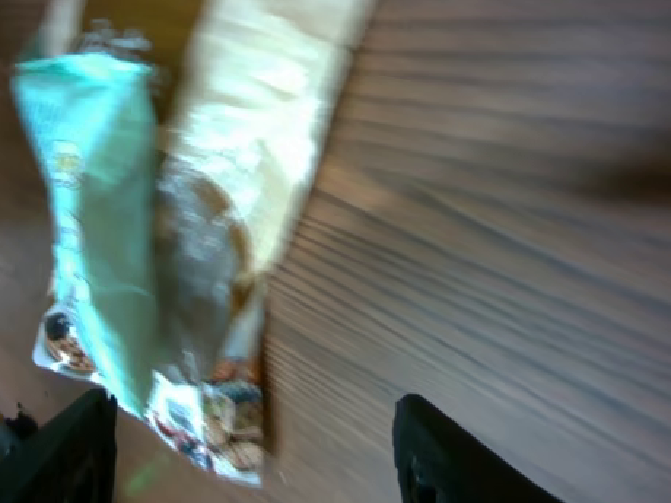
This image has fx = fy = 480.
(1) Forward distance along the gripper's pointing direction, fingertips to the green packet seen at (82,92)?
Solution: About 6.7 cm
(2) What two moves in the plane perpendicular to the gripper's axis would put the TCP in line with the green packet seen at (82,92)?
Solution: 5.3 cm left; 5.4 cm up
